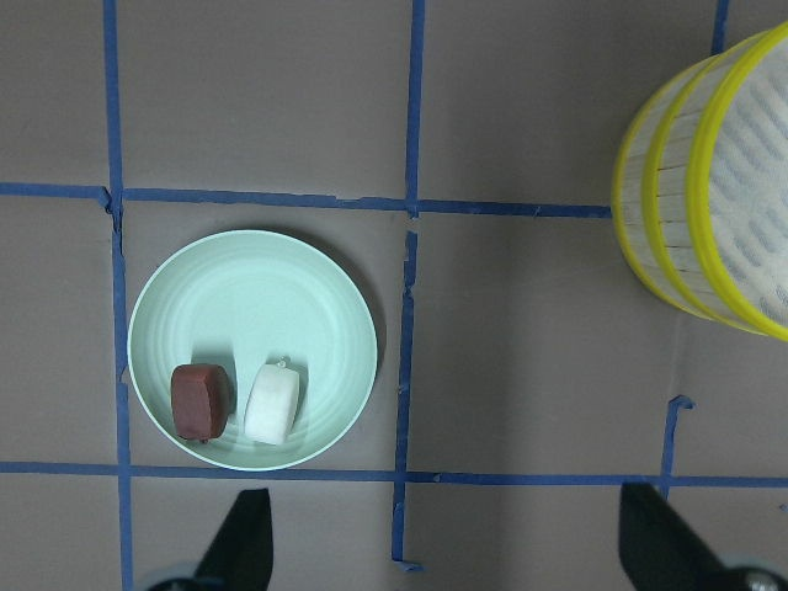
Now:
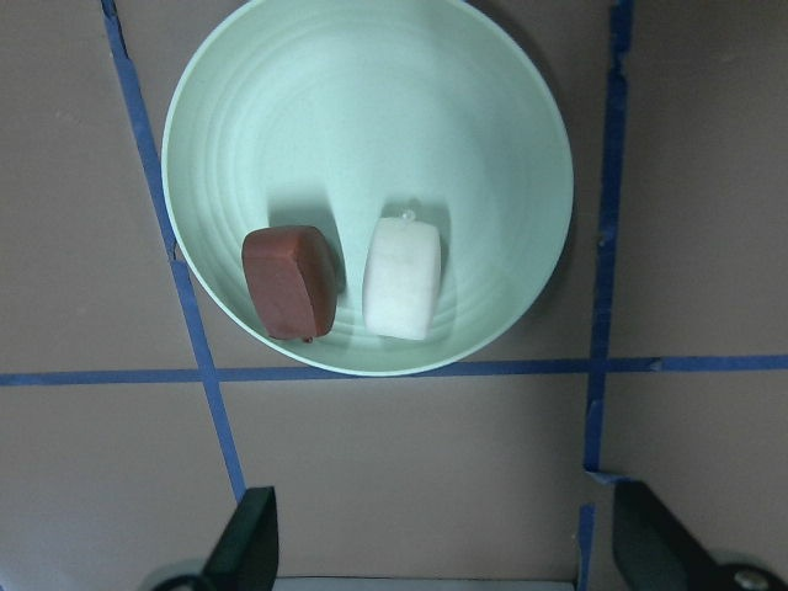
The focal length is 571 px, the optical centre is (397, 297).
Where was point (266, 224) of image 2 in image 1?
[189, 362]
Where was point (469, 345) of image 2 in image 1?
[313, 452]
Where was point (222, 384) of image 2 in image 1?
[132, 479]
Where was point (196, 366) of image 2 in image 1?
[116, 462]
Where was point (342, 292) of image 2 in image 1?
[233, 413]
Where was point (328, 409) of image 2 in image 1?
[210, 502]
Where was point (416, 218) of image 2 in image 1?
[286, 366]
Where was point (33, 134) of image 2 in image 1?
[44, 291]
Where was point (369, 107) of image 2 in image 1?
[265, 299]
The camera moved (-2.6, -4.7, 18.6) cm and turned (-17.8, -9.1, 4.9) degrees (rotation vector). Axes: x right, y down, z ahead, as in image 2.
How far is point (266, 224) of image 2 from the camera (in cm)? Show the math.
In image 1: (189, 362)
Lens distortion: small
With the camera's turn undone = (189, 362) rotated by (17.8, 9.1, -4.9) degrees = (285, 197)
Parallax in y = 197 - 224 = -27 px
Pixels from centre = 197 - 297 = -100 px
Depth = (focal length × move down - pixels from centre × move ahead) / parallax = (571 × (-4.7) - (-100) × 18.6) / (-27) = (-2683.7 - (-1860)) / (-27) = -823.7 / (-27) = 30.5 cm
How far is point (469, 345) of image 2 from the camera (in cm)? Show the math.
In image 1: (313, 452)
Lens distortion: small
With the camera's turn undone = (313, 452) rotated by (17.8, 9.1, -4.9) degrees = (412, 273)
Parallax in y = 273 - 345 = -72 px
Pixels from centre = 273 - 297 = -24 px
Depth = (focal length × move down - pixels from centre × move ahead) / parallax = (571 × (-4.7) - (-24) × 18.6) / (-72) = (-2683.7 - (-446.4)) / (-72) = -2237.3 / (-72) = 31.1 cm
